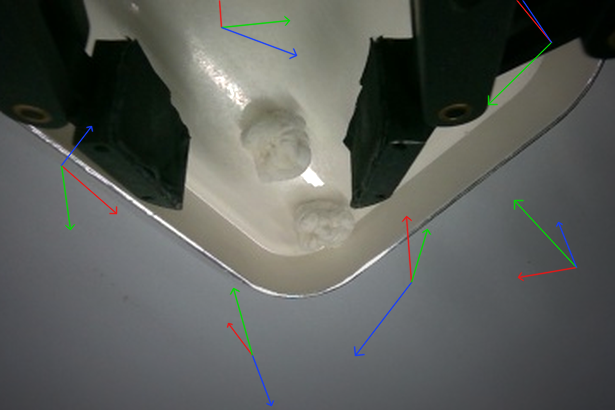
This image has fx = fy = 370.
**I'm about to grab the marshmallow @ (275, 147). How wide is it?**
0.8 in or so.

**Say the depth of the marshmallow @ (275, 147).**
The marshmallow @ (275, 147) sits about 4.4 in away.

